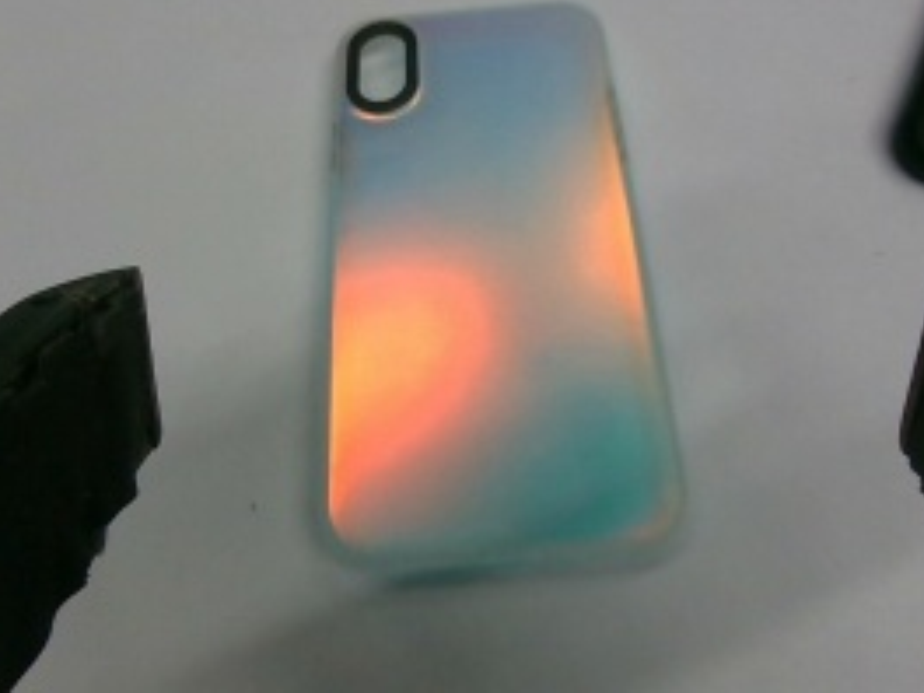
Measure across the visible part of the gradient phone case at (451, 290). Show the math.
Actual span ≈ 7.4 cm
Opposite edges: (335, 299), (642, 276)
Span in the image = √((642 - 335)² + (299 - 276)²) = 308 px
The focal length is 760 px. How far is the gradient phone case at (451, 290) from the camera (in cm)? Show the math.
Depth = focal length × actual span / span in the image = 760 × 7.4 / 308 = 18.3 cm
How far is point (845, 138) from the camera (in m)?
0.20
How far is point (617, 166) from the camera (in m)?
0.20
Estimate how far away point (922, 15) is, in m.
0.21
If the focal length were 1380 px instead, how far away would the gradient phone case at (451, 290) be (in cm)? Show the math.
Depth = focal length × actual span / span in the image = 1380 × 7.4 / 308 = 33.2 cm
